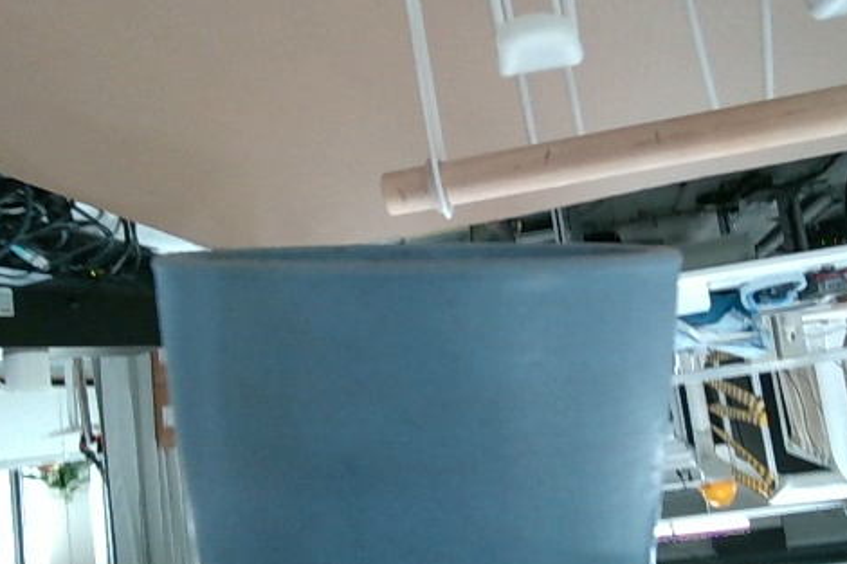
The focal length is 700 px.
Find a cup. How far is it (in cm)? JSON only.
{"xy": [424, 480], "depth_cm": 8.1}
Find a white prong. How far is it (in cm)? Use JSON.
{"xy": [541, 45], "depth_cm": 16.7}
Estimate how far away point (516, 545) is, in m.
0.09
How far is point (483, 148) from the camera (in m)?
0.67
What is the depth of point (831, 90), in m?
0.20
